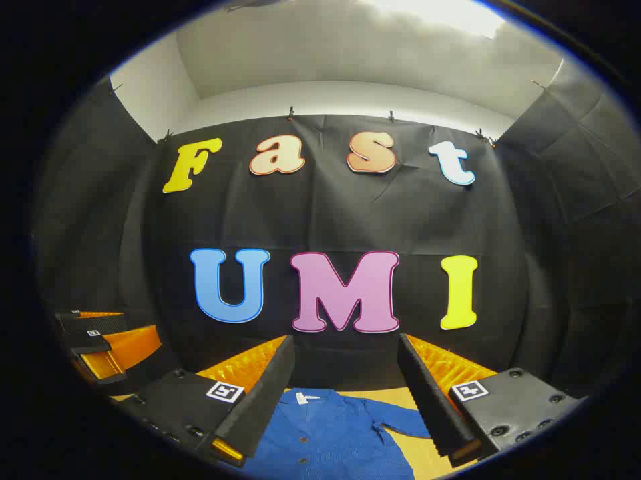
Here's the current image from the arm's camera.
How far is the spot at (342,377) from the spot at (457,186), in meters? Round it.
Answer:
roughly 0.98 meters
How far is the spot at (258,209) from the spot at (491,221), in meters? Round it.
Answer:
roughly 0.96 meters
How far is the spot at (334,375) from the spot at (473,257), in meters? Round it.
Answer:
roughly 0.72 meters
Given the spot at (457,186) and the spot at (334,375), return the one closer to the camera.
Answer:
the spot at (334,375)
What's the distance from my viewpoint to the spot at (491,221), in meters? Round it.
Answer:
roughly 0.69 meters
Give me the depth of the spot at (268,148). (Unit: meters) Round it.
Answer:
roughly 0.82 meters
